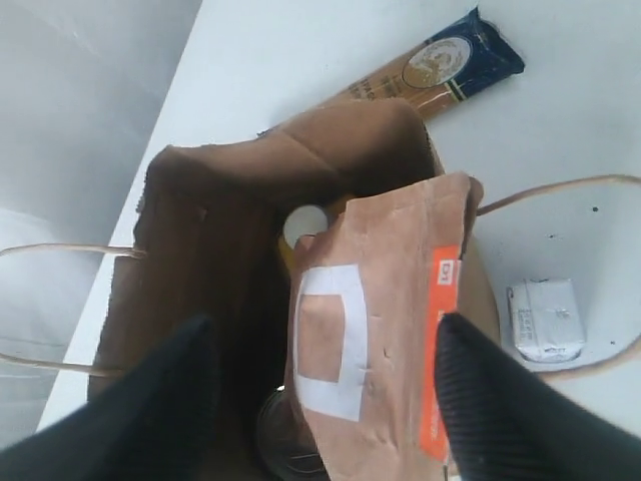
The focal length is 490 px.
The camera sees the pouch at (386,372) at a depth of 20 cm.
The camera sees the spot at (232,435) at a depth of 36 cm.
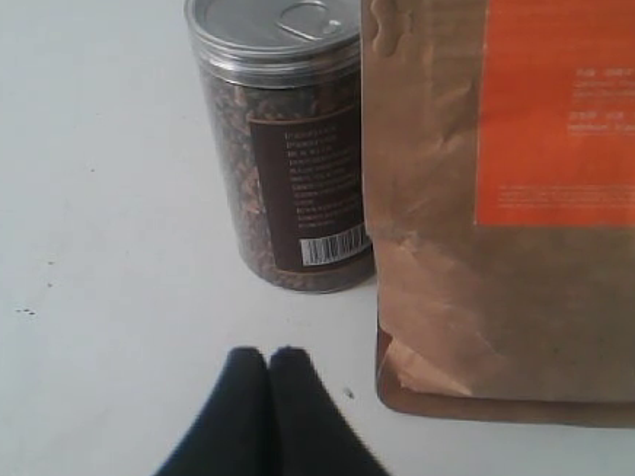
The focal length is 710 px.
The camera sees the silver-topped can at (281,111) at a depth of 24 cm.
The camera sees the spot at (533,288) at a depth of 22 cm.
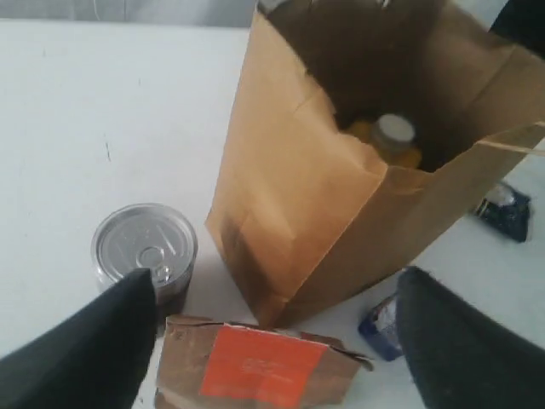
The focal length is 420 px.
The camera sees the spot at (219,376) at a depth of 27 cm.
The camera sees the spot at (21,330) at a depth of 36 cm.
